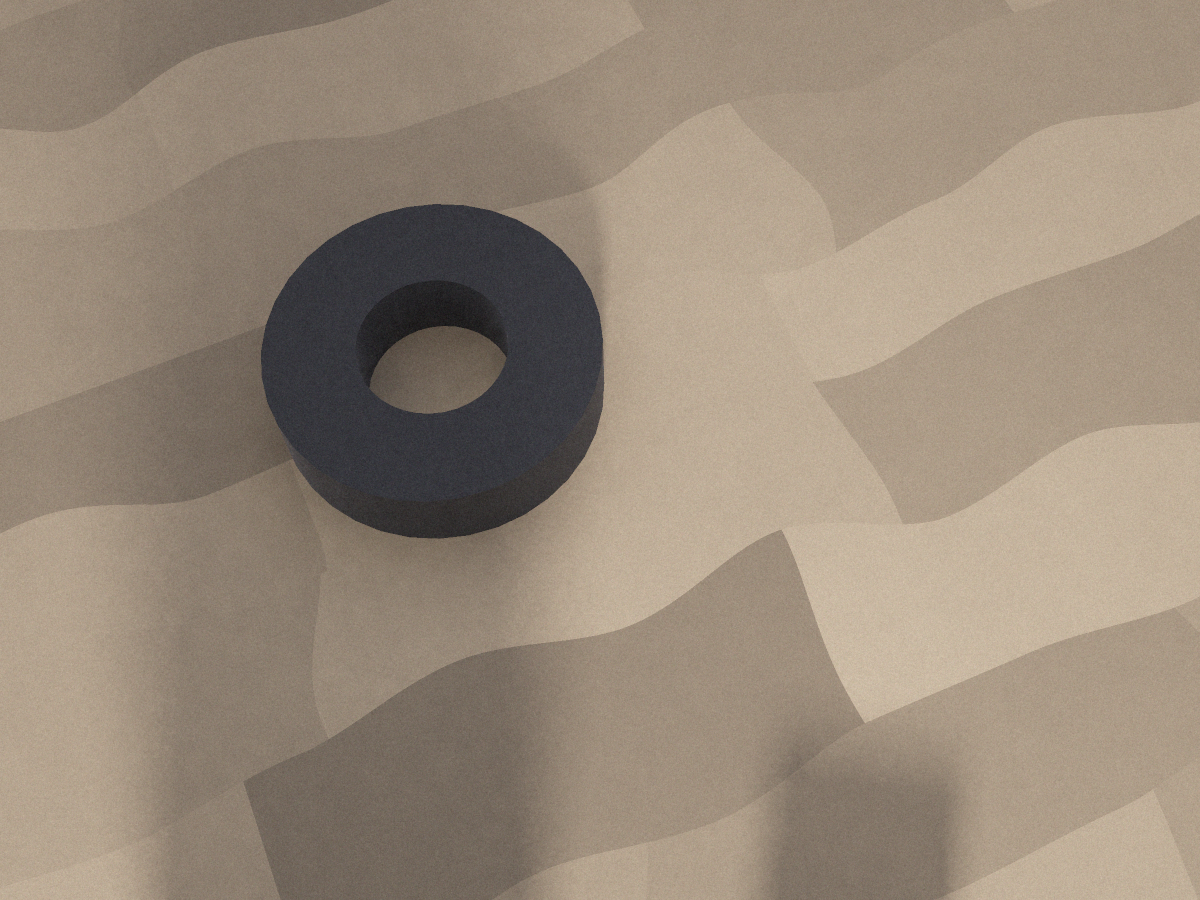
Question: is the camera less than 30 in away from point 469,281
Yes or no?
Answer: Yes

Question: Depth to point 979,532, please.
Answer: Approx. 12.5 in

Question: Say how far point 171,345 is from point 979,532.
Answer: Approx. 7.1 in

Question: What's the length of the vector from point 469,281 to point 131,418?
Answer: Approx. 3.2 in

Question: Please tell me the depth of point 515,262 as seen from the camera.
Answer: Approx. 12.9 in

